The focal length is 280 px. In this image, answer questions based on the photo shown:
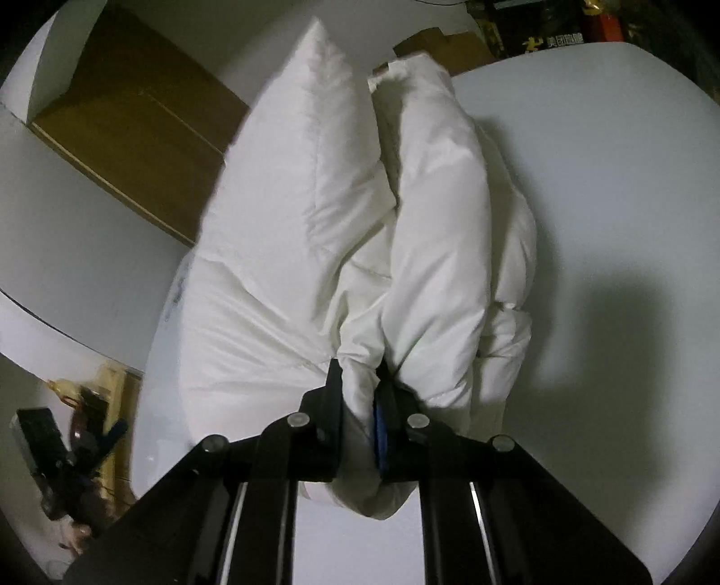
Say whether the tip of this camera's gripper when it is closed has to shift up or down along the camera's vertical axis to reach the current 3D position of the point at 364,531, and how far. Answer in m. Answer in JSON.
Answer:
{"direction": "down", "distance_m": 0.137}

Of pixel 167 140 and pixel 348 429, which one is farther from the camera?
pixel 167 140

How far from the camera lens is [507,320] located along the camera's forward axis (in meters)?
0.091

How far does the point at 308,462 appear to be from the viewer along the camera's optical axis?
63 mm

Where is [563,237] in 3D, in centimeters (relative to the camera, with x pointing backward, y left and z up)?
(-16.6, -16.5, 4.9)

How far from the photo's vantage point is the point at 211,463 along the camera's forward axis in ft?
0.182

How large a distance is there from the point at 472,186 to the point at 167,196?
1.117 meters

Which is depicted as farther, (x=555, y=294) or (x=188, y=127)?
(x=188, y=127)

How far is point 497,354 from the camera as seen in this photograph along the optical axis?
0.310 feet

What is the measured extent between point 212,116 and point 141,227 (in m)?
0.797

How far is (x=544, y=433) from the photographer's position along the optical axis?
0.123m

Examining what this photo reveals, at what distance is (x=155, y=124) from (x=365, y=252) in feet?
4.365

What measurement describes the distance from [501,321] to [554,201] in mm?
177

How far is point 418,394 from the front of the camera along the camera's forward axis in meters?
0.087

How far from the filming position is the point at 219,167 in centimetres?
107.9

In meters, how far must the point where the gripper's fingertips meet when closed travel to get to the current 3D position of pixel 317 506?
0.149

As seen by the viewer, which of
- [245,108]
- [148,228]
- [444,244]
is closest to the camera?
[444,244]

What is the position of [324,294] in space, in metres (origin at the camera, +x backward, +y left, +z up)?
(-0.112, 0.012, 0.002)

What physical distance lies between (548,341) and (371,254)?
0.447ft

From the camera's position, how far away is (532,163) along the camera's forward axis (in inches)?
8.23

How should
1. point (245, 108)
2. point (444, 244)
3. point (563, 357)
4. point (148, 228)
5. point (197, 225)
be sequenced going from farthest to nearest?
point (245, 108) → point (197, 225) → point (148, 228) → point (563, 357) → point (444, 244)

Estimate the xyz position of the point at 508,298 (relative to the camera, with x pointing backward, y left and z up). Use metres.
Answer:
(-0.091, -0.057, 0.000)

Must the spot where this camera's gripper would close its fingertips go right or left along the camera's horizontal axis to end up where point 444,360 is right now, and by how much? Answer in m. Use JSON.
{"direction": "right", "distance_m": 0.028}

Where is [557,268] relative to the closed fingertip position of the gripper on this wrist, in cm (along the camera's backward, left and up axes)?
(-3.3, -15.0, 5.9)

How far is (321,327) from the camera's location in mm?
115

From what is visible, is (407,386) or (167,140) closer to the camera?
(407,386)

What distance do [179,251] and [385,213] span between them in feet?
3.234
